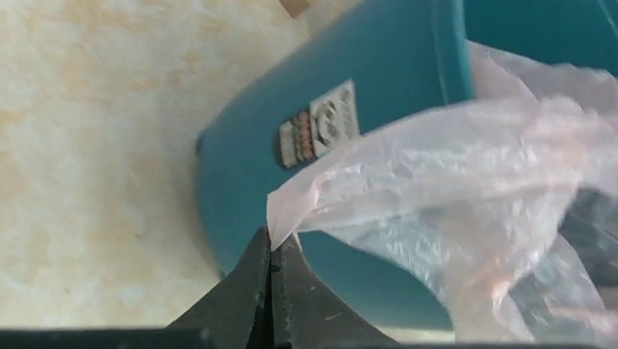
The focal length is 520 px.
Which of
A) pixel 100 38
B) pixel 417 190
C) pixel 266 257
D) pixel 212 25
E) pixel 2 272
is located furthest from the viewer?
pixel 212 25

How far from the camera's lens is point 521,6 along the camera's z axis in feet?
1.198

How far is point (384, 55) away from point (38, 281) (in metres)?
0.263

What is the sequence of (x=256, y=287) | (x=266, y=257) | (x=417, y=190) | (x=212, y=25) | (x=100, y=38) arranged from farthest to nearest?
1. (x=212, y=25)
2. (x=100, y=38)
3. (x=417, y=190)
4. (x=266, y=257)
5. (x=256, y=287)

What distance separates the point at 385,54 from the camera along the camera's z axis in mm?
236

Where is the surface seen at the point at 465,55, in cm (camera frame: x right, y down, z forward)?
(6.0, -4.6, 20.4)

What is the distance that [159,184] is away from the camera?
0.400 metres

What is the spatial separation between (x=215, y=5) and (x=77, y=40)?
14.4cm

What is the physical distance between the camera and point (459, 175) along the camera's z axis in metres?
0.155

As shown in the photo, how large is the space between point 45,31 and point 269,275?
13.56 inches

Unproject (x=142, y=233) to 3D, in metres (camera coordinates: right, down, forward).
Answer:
(-0.127, 0.044, 0.381)

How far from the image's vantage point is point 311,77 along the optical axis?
283mm

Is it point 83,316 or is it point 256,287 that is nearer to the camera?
point 256,287

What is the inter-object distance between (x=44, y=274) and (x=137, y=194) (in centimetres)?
8.9

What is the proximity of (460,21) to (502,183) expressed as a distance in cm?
7.6

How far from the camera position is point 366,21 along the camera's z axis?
0.849ft

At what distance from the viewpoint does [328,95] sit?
0.265 metres

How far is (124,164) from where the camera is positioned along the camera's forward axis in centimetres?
38.5

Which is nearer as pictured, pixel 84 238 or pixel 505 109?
pixel 505 109

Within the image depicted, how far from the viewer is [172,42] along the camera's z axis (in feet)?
1.439

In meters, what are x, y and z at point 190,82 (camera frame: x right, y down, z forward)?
(-0.104, -0.080, 0.442)

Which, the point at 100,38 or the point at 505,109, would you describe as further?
the point at 100,38

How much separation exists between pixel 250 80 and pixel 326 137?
0.805 ft
